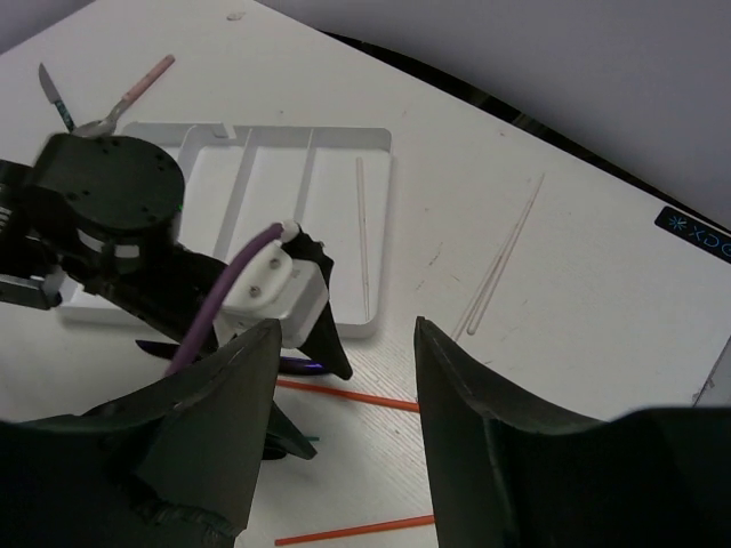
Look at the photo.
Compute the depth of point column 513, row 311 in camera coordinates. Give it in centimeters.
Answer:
roughly 46.0 cm
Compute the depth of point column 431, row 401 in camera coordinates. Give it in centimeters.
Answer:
roughly 11.5 cm
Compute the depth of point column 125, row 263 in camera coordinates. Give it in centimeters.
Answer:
roughly 23.5 cm
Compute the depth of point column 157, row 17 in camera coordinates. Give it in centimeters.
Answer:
roughly 77.2 cm
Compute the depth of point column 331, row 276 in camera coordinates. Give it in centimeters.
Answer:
roughly 49.2 cm
